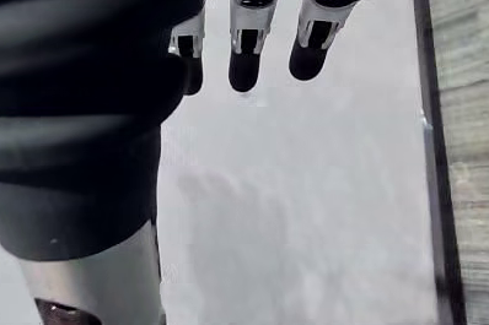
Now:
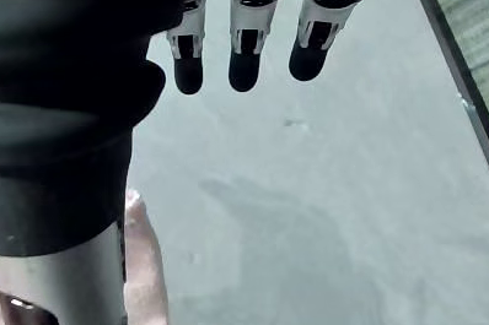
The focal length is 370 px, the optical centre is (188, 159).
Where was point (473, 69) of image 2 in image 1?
[443, 91]
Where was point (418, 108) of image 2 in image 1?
[378, 115]
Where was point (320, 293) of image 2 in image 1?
[228, 264]
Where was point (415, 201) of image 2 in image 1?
[348, 201]
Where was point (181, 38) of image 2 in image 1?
on the gripper
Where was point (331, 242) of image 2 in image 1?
[253, 219]
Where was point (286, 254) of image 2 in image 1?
[206, 221]
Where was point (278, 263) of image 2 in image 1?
[194, 227]
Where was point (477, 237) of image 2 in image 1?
[395, 246]
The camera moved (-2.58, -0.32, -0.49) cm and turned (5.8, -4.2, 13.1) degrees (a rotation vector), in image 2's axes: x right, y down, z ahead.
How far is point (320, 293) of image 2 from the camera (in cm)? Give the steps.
In image 1: (228, 264)
Lens distortion: small
Without the rotation = (228, 264) rotated by (-5.8, 4.2, -13.1) degrees = (286, 291)
Parallax in x = 286 - 320 = -34 px
Pixels from centre = 286 - 188 = 98 px
Depth = (focal length * move right - pixels from centre * move ahead) / parallax = (370 * (-2.58) - 98 * (-0.49)) / (-34) = (-954.6 - (-48.02)) / (-34) = -906.58 / (-34) = 26.7 cm
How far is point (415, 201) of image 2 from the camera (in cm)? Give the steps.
In image 1: (348, 201)
Lens distortion: small
Without the rotation = (348, 201) rotated by (-5.8, 4.2, -13.1) degrees = (393, 199)
Parallax in x = 393 - 415 = -22 px
Pixels from centre = 393 - 188 = 205 px
Depth = (focal length * move right - pixels from centre * move ahead) / parallax = (370 * (-2.58) - 205 * (-0.49)) / (-22) = (-954.6 - (-100.45)) / (-22) = -854.15 / (-22) = 38.8 cm
